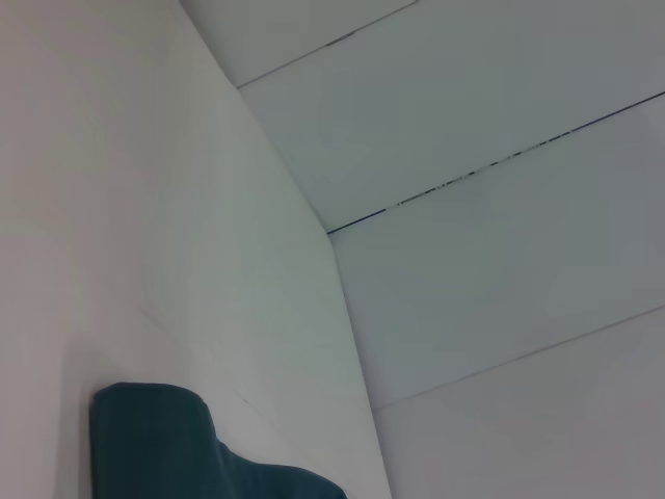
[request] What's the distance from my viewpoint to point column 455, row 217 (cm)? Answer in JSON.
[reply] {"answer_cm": 114.5}
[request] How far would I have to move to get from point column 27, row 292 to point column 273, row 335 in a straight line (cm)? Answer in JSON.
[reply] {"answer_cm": 37.0}
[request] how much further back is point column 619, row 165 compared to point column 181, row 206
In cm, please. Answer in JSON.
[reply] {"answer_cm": 50.4}
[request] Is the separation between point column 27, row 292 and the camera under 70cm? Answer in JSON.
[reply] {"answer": true}
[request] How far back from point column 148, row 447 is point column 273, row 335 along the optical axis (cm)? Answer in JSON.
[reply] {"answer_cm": 34.7}
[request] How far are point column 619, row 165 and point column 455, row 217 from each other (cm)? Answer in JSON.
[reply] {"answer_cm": 27.9}
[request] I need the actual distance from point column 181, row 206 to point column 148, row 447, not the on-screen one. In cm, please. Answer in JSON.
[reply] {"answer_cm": 27.6}
